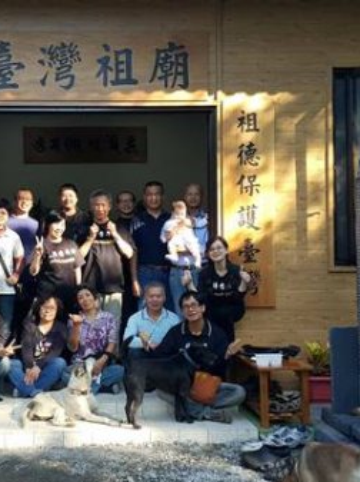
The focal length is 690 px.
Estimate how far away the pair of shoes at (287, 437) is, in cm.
528.1
